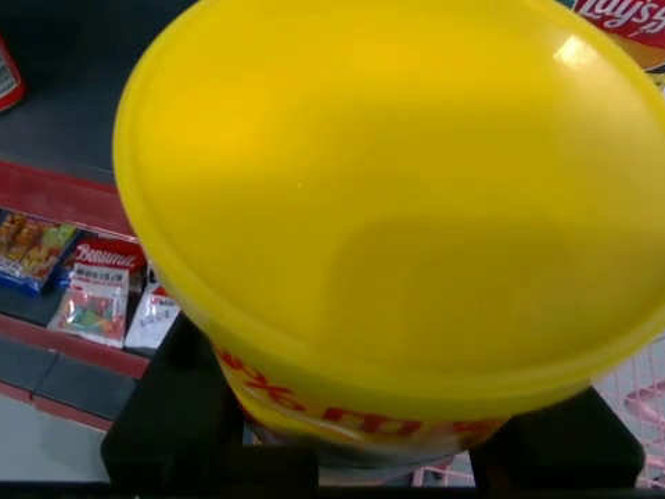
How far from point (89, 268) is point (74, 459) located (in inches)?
22.82

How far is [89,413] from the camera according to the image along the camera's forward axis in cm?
98.9

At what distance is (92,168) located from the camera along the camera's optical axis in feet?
1.057

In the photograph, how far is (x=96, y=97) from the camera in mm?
367

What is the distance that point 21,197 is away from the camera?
33.1 cm

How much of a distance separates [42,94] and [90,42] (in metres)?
0.080

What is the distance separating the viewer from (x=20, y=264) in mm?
698

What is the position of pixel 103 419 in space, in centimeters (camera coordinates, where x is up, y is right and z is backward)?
(-38.4, -51.8, -99.0)

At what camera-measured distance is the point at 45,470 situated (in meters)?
0.986

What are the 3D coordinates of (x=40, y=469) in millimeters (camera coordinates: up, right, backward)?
(-497, -660, -983)

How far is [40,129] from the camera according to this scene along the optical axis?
342 millimetres

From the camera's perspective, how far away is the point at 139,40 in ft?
1.360

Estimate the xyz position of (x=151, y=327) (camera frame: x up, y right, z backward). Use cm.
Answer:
(-11.9, -27.3, -66.6)

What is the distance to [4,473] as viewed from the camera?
3.239ft
